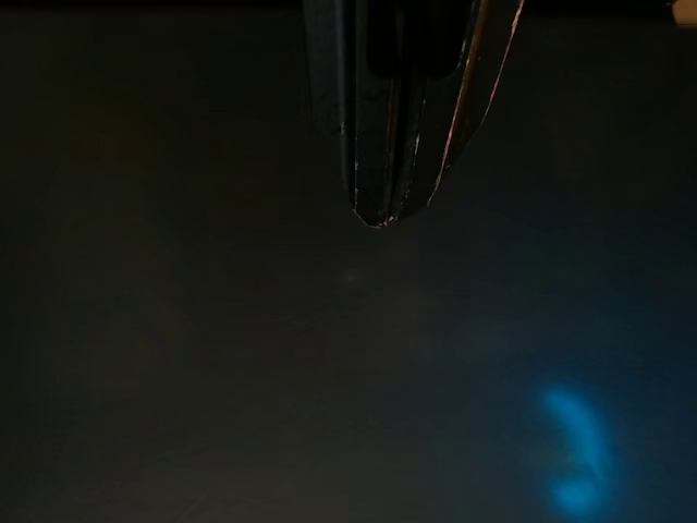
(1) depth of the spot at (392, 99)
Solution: 77 millimetres
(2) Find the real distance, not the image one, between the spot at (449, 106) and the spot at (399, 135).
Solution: 10 millimetres
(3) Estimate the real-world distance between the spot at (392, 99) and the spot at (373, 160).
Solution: 12 millimetres
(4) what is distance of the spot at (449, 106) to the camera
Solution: 75 millimetres
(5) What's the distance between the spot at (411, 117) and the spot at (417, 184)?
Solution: 13 millimetres
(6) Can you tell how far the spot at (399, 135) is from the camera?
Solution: 80 millimetres
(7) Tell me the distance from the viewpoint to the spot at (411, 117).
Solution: 78 millimetres
